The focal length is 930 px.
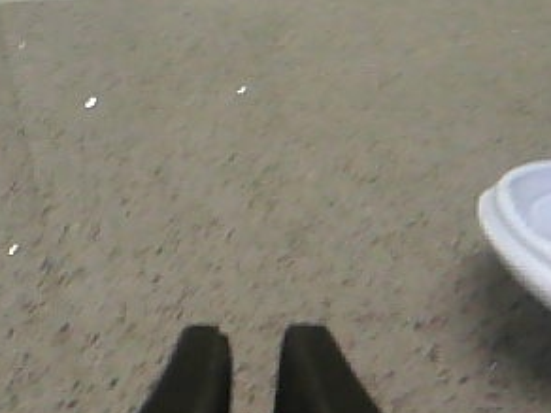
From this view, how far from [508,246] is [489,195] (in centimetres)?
2.9

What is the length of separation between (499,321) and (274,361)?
68 millimetres

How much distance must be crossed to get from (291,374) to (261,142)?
11.83 inches

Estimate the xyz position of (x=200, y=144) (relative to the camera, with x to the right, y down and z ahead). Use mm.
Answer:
(-32, -27, 398)

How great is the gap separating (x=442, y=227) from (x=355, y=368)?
8.4cm

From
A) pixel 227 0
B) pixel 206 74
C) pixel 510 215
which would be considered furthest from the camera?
pixel 227 0

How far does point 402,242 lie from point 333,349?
0.707ft

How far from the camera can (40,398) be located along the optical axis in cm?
25.6

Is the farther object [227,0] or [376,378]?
[227,0]

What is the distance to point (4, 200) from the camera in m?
0.360

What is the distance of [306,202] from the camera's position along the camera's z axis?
1.143 feet

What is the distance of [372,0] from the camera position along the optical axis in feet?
1.890

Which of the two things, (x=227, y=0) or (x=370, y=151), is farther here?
(x=227, y=0)

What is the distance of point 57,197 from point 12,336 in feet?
0.293

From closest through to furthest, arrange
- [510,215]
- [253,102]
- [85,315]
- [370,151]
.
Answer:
[510,215] < [85,315] < [370,151] < [253,102]

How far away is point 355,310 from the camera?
0.286 metres

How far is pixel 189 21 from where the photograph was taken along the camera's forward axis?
558 mm

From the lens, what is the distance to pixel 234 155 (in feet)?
1.270

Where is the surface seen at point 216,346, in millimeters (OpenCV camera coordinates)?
(-7, 16, 106)

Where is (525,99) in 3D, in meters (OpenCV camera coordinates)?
(0.115, -0.050, 0.428)

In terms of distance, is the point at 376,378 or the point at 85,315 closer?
the point at 376,378

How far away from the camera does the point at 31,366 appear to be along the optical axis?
0.880 feet

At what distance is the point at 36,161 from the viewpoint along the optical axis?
0.390 meters
